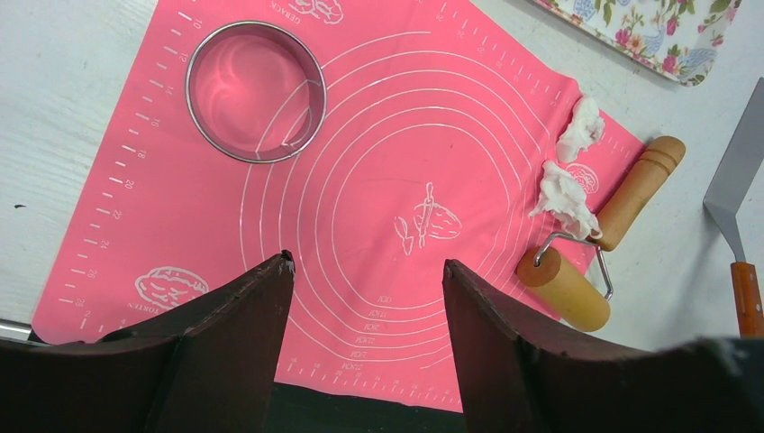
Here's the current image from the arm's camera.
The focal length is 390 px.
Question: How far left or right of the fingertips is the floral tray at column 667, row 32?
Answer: right 24.6 cm

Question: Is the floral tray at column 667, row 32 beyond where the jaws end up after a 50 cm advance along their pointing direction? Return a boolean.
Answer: false

